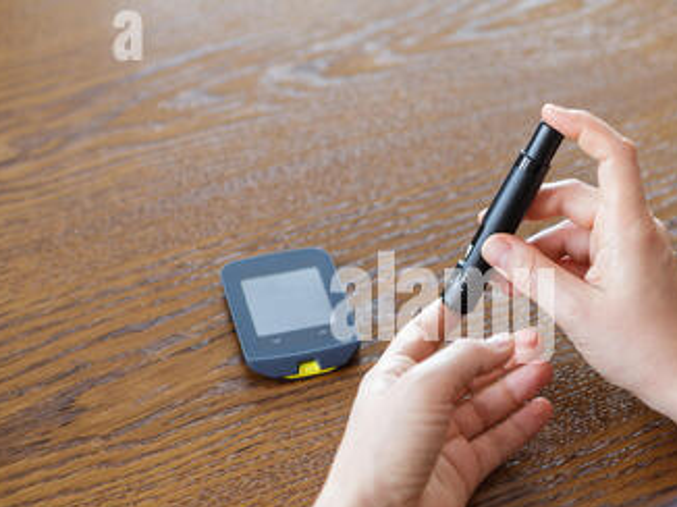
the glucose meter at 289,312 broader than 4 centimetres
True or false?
True.
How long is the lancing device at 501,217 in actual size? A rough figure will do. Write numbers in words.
Ten centimetres.
